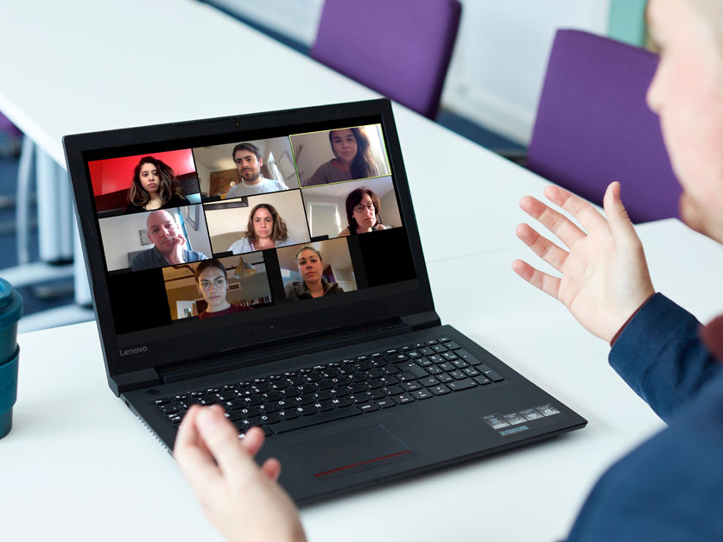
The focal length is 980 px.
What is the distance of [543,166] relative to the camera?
2156 mm

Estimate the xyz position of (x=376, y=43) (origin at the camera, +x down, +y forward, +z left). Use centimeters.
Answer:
(-56, 245, -4)

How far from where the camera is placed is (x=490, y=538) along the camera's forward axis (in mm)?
922

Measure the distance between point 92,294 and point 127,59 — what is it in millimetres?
1278

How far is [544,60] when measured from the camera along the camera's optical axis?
4085mm

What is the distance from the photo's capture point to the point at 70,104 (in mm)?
1947

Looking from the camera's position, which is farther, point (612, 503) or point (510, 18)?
point (510, 18)

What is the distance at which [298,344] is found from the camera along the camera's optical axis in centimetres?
119

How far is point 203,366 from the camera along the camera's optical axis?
3.74 feet

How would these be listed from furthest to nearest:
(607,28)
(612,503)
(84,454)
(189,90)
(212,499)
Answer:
1. (607,28)
2. (189,90)
3. (84,454)
4. (212,499)
5. (612,503)

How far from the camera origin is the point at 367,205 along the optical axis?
1237 millimetres

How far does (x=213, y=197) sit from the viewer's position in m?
1.15

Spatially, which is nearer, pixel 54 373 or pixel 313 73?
pixel 54 373

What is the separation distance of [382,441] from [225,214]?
0.33m

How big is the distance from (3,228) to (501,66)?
7.51ft

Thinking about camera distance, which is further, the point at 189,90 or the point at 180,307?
the point at 189,90

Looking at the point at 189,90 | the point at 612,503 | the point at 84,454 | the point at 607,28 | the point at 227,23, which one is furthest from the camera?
the point at 607,28

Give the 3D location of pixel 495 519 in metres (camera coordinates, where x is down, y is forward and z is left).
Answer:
(0.24, 0.95, -0.13)

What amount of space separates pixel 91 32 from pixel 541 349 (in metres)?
1.58

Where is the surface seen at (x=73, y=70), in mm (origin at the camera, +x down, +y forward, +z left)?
(-434, 2121, 622)

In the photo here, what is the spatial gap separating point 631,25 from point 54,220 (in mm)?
2199

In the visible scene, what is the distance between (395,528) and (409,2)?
5.55 ft

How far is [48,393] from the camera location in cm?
112
